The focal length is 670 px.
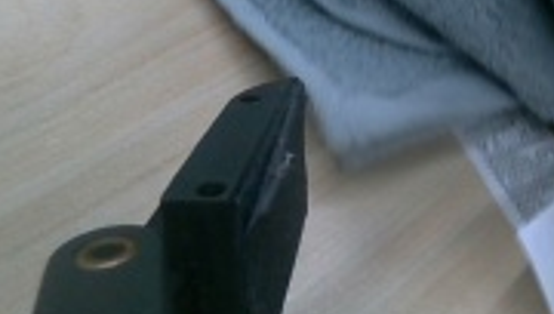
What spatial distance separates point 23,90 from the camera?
176 mm

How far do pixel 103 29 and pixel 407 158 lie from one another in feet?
0.295

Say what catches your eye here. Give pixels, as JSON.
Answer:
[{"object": "label", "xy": [540, 226]}]

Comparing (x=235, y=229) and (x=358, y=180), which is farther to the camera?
(x=358, y=180)

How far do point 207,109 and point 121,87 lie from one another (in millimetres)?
22

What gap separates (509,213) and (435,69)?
0.046 meters

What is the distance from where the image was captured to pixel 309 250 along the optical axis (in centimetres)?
16.2

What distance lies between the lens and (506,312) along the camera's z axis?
159 mm

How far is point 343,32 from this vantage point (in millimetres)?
191

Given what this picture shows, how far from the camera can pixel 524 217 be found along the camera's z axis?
173 millimetres

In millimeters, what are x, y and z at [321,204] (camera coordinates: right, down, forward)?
(12, 12, 169)

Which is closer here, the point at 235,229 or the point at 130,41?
the point at 235,229

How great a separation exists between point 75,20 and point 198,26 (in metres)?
0.032

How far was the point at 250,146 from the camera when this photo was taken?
0.084 metres

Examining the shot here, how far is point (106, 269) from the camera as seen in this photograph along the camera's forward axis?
0.071 m

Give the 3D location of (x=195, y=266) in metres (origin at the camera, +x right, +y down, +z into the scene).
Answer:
(-0.008, 0.011, 0.075)

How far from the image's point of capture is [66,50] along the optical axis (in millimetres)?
185

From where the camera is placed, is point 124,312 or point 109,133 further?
point 109,133
